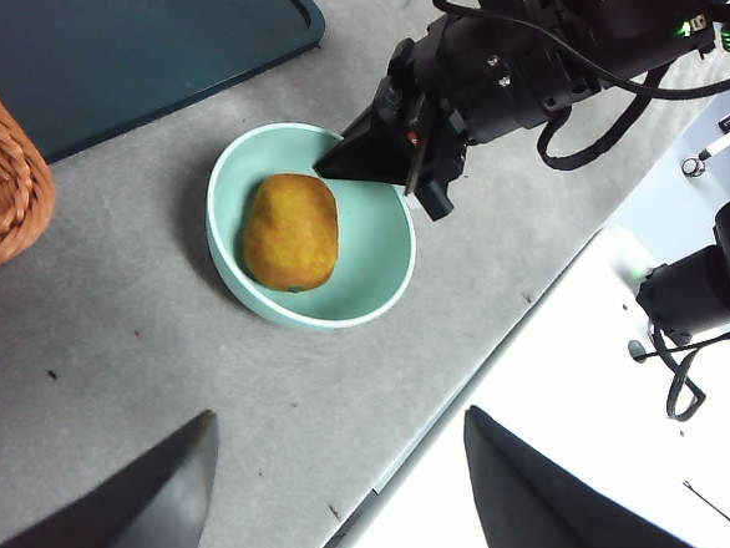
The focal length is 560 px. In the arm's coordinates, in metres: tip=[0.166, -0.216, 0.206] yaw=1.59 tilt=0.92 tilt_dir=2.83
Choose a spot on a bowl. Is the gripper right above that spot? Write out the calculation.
Bowl: at (371, 257)
Going straight down, the gripper lands at: (197, 518)
Gap right in the picture ≈ 0.082 m
Gap up in the picture ≈ 0.148 m
Picture right, in the arm's axes = (cos(yaw), sin(yaw)) = (cos(1.59), sin(1.59)) = (-0.019, 1.000)
Picture up, in the arm's axes = (-sin(yaw), cos(yaw)) = (-1.000, -0.019)
Move = gap right · picture right + gap up · picture up = 0.082 · (-0.019, 1.000) + 0.148 · (-1.000, -0.019) = (-0.150, 0.079) m
Target = tip + move = (0.166, -0.216) + (-0.150, 0.079) = (0.016, -0.137) m
Distance to move = √((-0.150)² + 0.079²) = 0.170 m
Lined up (within 0.02 m)? 0.170 ≥ 0.02, so no
